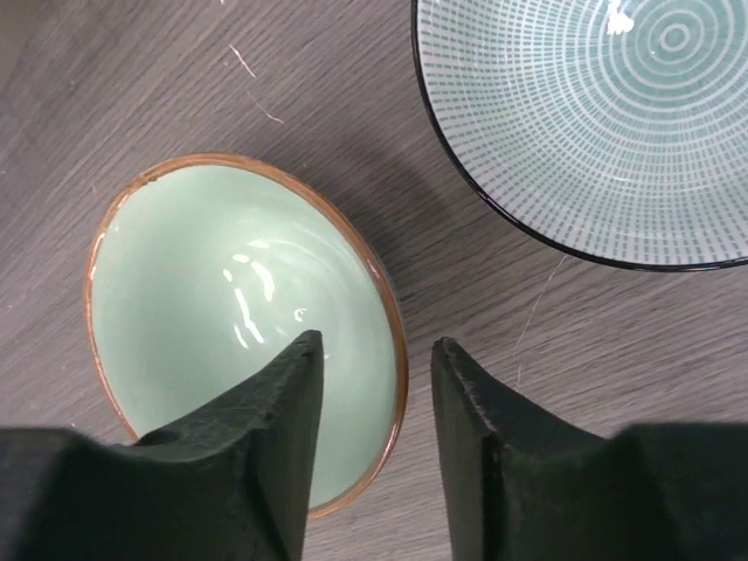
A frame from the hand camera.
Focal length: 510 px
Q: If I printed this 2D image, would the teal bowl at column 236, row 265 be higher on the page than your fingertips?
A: yes
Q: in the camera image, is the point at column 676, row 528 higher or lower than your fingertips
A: lower
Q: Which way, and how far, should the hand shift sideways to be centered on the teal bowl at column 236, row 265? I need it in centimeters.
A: 4.9 to the left
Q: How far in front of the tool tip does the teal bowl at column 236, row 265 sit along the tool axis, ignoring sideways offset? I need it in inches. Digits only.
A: 1.5
